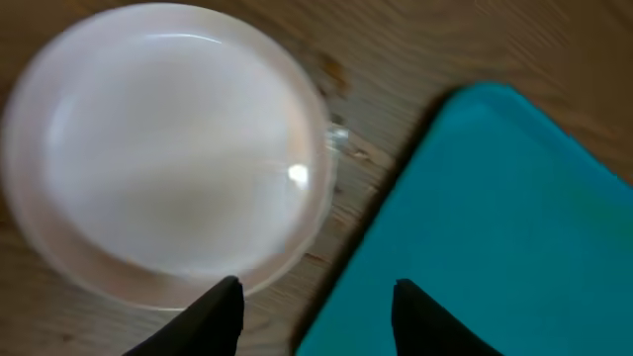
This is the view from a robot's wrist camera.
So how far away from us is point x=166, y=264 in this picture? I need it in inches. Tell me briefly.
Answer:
From the viewpoint of this photo, point x=166, y=264 is 9.0 in away.
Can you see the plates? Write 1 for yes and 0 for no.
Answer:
1
